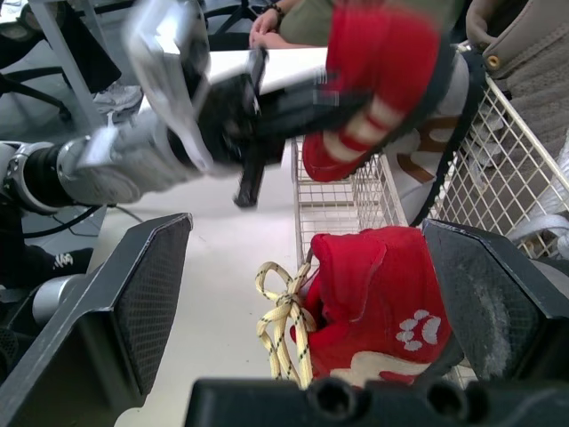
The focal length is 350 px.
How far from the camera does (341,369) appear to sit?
0.157 meters

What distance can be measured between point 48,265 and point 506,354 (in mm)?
1046

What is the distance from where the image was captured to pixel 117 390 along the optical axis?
0.213 ft

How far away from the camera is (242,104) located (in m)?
0.196

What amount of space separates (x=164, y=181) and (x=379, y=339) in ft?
0.663

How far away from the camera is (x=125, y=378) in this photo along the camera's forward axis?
0.065 meters

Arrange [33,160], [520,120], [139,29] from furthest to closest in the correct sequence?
[33,160] → [520,120] → [139,29]

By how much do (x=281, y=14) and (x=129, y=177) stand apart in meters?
0.964

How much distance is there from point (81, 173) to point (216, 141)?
0.139 meters

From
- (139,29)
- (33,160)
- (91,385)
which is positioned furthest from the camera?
(33,160)

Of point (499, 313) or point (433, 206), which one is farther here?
point (433, 206)

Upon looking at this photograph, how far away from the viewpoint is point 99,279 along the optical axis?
0.065 meters

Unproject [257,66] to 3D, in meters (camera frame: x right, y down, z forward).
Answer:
(-0.018, -0.092, 0.216)

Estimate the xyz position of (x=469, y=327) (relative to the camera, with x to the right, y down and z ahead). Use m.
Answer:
(0.042, 0.026, 0.079)

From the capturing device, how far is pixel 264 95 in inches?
8.16

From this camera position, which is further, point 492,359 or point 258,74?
point 258,74

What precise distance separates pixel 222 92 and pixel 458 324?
165 mm

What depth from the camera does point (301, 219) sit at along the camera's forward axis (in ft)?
1.224

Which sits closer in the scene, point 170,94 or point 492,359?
point 492,359

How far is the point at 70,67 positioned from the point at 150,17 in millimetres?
1074

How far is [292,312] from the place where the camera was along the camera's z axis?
0.167m

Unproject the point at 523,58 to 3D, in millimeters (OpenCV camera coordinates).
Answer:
(146, -96, 211)

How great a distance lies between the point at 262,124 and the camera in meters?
0.201
